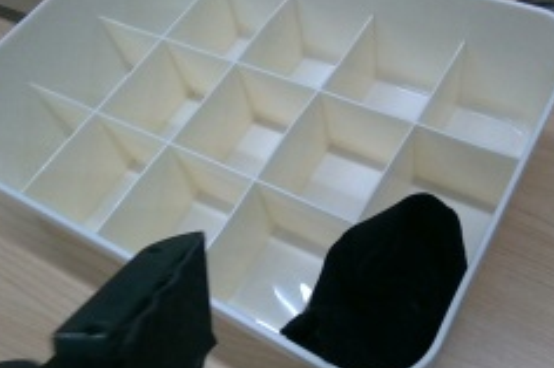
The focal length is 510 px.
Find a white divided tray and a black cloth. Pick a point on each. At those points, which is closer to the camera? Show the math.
White divided tray: pixel (233, 94), depth ~ 29.9 cm
Black cloth: pixel (369, 322), depth ~ 21.0 cm
Compare the depths: 21.0 < 29.9
Closer: black cloth
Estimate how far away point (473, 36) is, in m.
0.27
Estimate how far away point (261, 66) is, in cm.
31.5
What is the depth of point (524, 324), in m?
0.25
